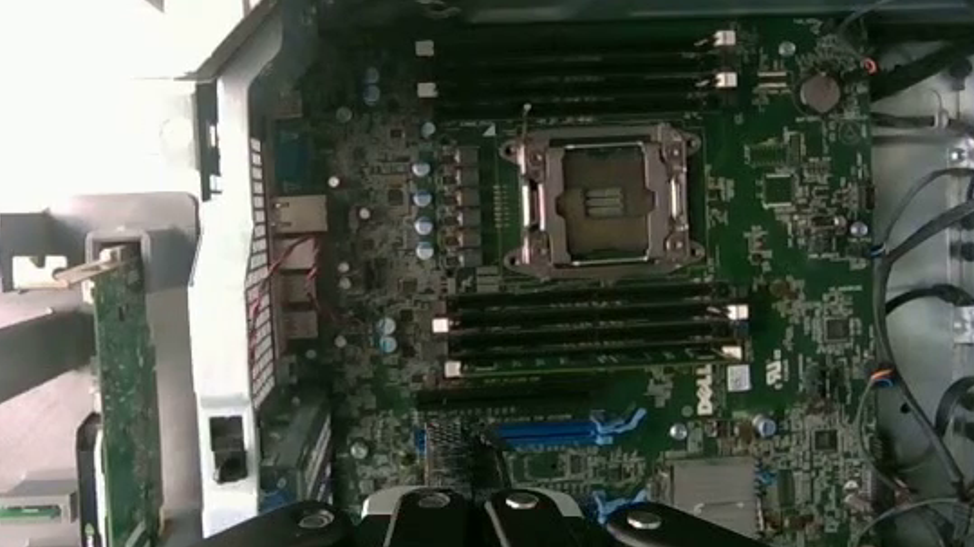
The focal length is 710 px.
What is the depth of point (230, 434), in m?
0.211
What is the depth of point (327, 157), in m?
0.357
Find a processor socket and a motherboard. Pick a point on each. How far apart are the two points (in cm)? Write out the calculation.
Processor socket: at (604, 188), depth ≈ 36.0 cm
Motherboard: at (571, 248), depth ≈ 35.9 cm
Difference in the image plane ≈ 3.4 cm
Depth difference = 36.0 - 35.9 = 0.1 cm
Total distance = √(difference in the image plane² + depth difference²) = √(3.4² + 0.1²) = 3.4 cm
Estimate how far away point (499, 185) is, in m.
0.360
